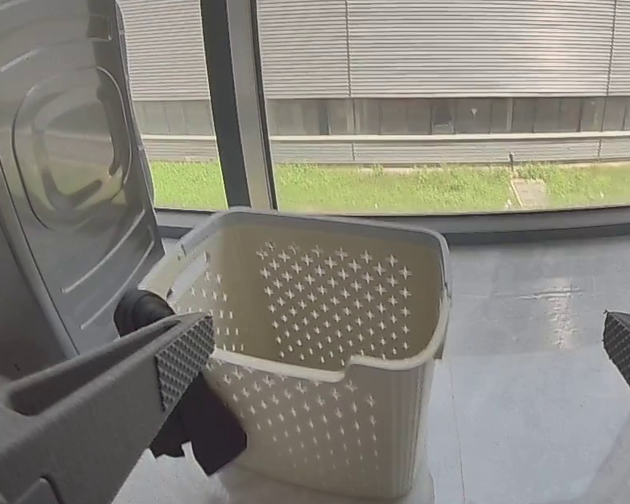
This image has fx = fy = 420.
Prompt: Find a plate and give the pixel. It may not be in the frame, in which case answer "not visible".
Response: not visible

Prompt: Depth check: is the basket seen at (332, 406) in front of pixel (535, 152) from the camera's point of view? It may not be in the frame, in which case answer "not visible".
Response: Yes.

